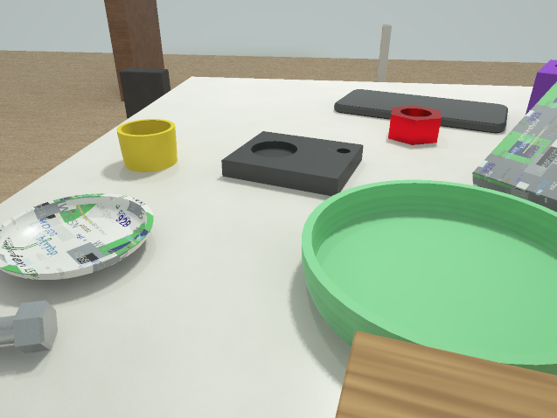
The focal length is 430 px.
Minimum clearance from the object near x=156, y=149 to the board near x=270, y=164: 4.1 cm
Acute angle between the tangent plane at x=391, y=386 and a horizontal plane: 0 degrees
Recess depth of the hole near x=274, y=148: 0.6 cm
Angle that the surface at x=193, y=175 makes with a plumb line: 90 degrees
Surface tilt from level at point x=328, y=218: 86 degrees
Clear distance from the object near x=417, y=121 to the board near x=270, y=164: 5.4 cm
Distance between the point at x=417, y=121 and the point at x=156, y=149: 19.6 cm
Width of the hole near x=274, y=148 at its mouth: 3.3 cm
